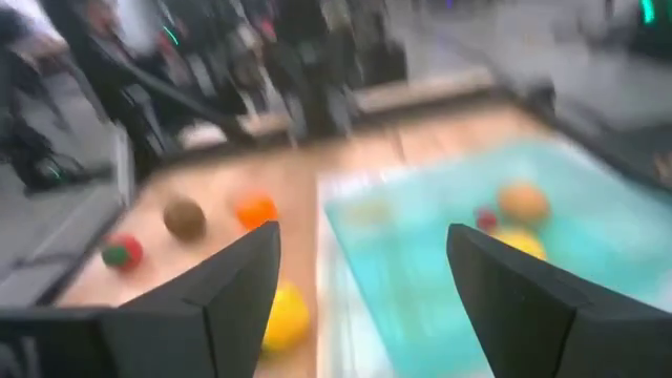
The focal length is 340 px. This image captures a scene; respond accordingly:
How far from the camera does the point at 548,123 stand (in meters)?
0.52

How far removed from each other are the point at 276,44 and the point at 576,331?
1.214 feet

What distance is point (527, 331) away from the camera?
0.07 metres

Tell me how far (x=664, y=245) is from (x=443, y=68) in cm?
306.8

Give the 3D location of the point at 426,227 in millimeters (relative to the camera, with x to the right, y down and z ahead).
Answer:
(107, 49, 397)

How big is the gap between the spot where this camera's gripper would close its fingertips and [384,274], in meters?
0.26

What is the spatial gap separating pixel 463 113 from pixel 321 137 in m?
0.27

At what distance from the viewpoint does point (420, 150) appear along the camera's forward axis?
1.787ft

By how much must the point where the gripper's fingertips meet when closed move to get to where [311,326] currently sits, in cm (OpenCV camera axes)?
(-3.3, 11.4, 20.9)

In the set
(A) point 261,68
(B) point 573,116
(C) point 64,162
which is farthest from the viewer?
(C) point 64,162

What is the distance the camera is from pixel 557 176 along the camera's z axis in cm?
36.9

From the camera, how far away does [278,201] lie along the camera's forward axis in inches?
20.13

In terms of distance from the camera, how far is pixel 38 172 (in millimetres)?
687

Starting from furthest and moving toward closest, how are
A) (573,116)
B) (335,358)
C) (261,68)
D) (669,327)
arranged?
(573,116), (261,68), (335,358), (669,327)

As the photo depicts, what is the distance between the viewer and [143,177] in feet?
2.19

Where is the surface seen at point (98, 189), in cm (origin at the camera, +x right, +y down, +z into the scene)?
(-48.2, 0.9, 68.4)

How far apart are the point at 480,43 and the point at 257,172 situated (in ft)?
12.04

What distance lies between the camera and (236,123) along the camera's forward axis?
0.66m

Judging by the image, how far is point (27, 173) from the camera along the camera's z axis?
68.4 centimetres

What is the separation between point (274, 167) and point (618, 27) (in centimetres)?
358.9

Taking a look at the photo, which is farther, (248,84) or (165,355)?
(248,84)

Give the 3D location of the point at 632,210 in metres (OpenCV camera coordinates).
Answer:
(0.281, 0.024, 0.317)

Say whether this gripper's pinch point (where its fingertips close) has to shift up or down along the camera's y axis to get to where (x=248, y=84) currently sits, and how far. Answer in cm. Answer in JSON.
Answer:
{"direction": "up", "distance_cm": 13.6}

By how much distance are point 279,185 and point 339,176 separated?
0.10 metres

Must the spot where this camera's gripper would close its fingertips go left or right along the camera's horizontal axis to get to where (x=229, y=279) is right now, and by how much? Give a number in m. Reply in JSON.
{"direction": "left", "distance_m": 0.032}

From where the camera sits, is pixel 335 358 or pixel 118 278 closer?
pixel 335 358

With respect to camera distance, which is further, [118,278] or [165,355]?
[118,278]
